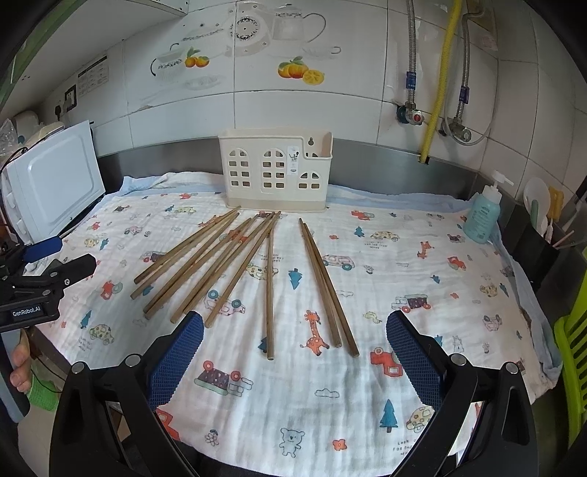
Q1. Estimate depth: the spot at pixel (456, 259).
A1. Close to 12.5 inches.

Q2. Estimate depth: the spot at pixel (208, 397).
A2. Close to 6.4 inches.

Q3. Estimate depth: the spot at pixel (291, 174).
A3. Close to 14.4 inches.

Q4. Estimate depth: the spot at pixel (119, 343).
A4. Close to 7.4 inches.

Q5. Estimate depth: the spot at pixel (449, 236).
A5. Close to 14.7 inches.

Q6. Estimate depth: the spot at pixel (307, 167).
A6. Close to 14.1 inches.

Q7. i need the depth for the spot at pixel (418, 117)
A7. Depth: 13.4 inches.

